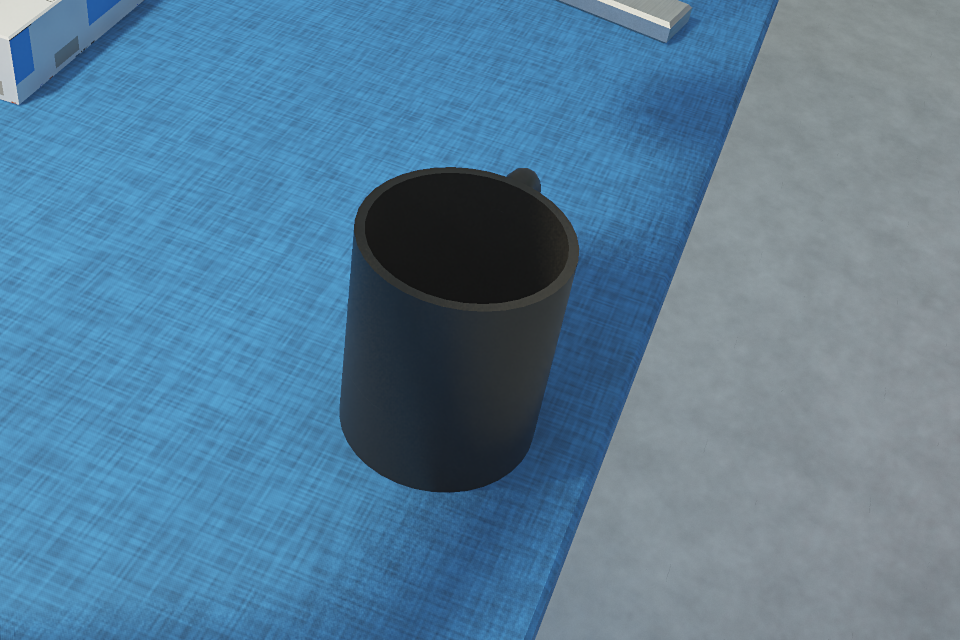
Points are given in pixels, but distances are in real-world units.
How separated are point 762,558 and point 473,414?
87.5 centimetres

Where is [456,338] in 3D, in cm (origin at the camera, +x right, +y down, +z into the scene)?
(-0.6, 0.5, 31.5)

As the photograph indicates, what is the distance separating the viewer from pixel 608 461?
1205mm

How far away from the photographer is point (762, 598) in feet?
3.623

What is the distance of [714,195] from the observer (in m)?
1.586

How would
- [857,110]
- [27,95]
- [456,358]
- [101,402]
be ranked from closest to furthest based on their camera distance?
[456,358] < [101,402] < [27,95] < [857,110]

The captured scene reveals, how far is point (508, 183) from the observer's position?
353mm

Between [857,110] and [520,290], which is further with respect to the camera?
[857,110]

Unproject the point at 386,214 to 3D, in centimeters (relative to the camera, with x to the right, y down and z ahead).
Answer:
(-2.8, -3.2, 34.9)

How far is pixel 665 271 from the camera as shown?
45.7 cm

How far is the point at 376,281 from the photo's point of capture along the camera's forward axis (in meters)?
0.316

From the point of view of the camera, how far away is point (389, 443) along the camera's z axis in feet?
1.151

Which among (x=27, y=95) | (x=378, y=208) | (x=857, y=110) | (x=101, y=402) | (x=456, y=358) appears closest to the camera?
(x=456, y=358)

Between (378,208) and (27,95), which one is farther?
(27,95)

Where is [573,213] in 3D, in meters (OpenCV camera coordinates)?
(0.039, -0.044, 0.476)

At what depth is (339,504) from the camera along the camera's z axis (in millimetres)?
352

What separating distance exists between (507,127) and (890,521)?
0.849 metres

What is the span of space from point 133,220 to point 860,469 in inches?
39.15

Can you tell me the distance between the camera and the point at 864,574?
44.97 inches

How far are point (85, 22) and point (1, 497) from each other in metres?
0.252

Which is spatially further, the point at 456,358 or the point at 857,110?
the point at 857,110

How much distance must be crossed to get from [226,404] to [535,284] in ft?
0.352

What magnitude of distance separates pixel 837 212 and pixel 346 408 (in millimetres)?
1356
